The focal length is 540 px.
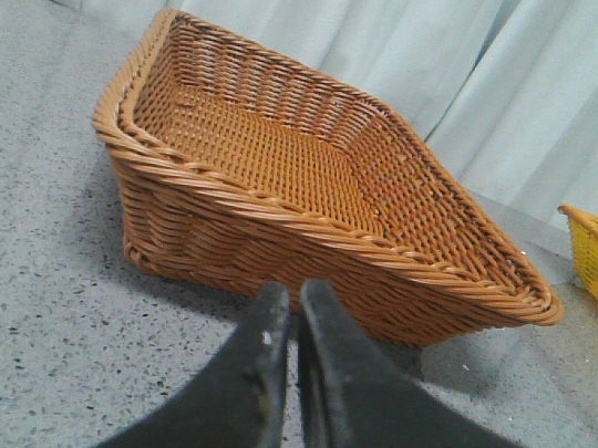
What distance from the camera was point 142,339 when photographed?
21.6cm

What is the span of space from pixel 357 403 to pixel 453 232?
11.97 inches

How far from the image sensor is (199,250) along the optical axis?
23.6cm

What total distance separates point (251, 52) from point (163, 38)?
5.90 inches

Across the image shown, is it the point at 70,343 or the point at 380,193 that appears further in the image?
the point at 380,193

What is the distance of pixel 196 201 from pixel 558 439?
238 millimetres

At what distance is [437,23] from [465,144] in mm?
163

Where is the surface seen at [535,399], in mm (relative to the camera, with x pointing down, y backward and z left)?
(102, -329, -137)

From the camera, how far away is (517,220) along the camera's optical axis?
0.71 meters

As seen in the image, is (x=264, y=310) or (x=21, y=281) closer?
(x=264, y=310)

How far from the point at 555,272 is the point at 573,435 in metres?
0.29

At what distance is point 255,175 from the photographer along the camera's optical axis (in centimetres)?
37.8

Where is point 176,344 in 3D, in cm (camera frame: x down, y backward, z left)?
(4.8, -22.2, 4.9)

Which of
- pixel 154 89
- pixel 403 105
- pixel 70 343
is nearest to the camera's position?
pixel 70 343

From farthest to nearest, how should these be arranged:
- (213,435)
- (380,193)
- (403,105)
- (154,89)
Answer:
1. (403,105)
2. (380,193)
3. (154,89)
4. (213,435)

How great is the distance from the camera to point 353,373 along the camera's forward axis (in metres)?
0.08

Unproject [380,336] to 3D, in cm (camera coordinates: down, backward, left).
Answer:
(5.8, -28.7, -4.2)

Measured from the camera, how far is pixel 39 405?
6.82 inches

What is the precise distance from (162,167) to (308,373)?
0.396ft

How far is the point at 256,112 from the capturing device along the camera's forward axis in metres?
0.50

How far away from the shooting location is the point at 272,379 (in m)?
0.07

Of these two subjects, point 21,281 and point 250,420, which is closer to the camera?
point 250,420

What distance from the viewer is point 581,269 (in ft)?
1.83
